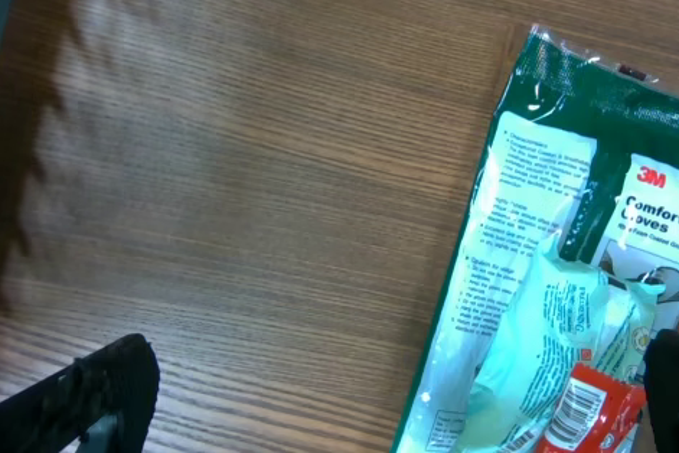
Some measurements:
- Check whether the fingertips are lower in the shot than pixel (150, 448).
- No
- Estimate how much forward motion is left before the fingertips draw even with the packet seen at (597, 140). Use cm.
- 16.0 cm
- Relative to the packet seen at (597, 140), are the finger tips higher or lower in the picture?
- Lower
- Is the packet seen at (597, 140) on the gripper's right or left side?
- Right
